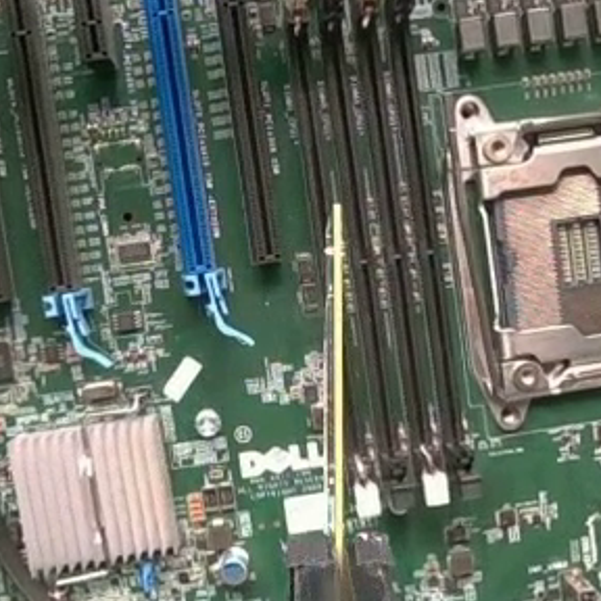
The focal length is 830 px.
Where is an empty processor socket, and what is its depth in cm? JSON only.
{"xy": [572, 234], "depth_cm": 25.0}
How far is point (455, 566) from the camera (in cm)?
25.6
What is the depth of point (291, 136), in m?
0.247
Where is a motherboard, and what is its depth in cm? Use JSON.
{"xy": [147, 234], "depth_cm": 24.7}
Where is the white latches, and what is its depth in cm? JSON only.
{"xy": [437, 489], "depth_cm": 23.7}
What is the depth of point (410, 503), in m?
0.238
